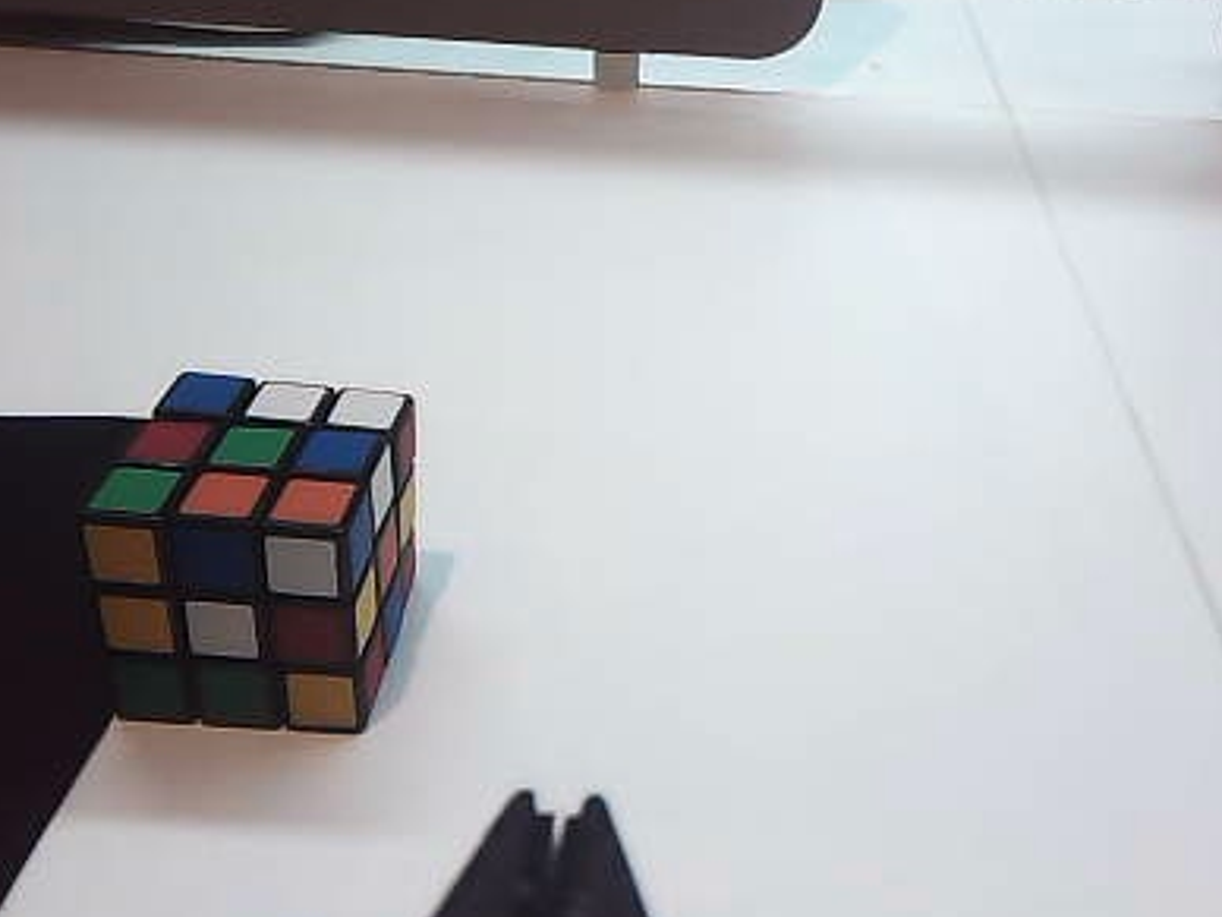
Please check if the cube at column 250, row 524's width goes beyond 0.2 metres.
No
